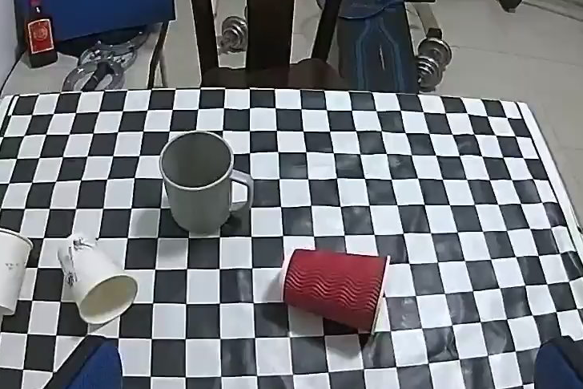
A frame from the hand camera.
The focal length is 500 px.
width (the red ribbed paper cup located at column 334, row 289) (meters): 0.076
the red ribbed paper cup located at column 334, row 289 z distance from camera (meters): 0.505
